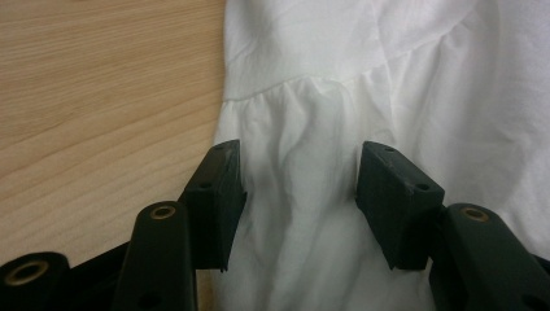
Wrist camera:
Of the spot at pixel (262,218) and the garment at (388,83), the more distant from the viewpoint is the garment at (388,83).
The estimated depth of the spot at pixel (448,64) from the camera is 6.1 inches.
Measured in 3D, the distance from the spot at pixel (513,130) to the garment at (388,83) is 2.2 inches.
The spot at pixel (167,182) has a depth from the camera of 4.5 inches.
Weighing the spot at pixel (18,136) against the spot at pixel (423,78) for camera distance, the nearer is the spot at pixel (18,136).
